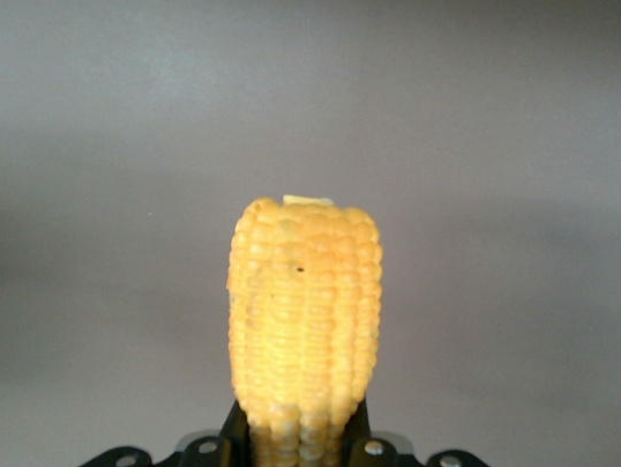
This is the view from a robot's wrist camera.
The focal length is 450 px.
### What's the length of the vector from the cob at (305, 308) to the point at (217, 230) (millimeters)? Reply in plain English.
About 334 mm.

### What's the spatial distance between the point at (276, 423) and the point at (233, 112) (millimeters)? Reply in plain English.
It comes to 339 mm.

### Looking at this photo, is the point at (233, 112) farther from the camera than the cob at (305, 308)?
yes

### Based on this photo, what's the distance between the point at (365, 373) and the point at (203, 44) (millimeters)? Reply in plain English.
Close to 363 mm.

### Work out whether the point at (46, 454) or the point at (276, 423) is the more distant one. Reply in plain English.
I think the point at (46, 454).

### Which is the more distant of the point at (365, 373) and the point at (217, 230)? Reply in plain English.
the point at (217, 230)

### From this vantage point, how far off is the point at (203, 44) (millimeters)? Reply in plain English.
Depth: 404 mm.

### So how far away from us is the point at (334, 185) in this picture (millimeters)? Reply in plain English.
The camera is 414 mm from the point at (334, 185).

